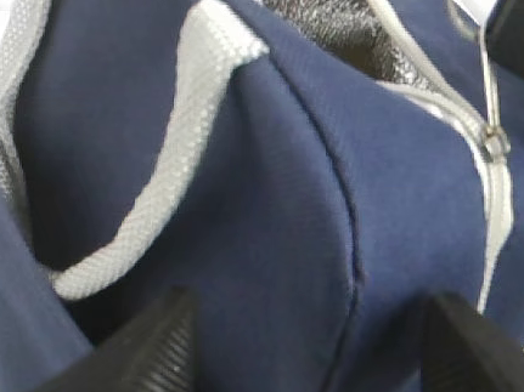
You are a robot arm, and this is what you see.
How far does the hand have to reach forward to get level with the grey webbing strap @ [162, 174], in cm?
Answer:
2.6 cm
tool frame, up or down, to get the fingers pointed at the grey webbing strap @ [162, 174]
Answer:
up
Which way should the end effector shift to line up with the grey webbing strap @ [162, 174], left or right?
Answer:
left
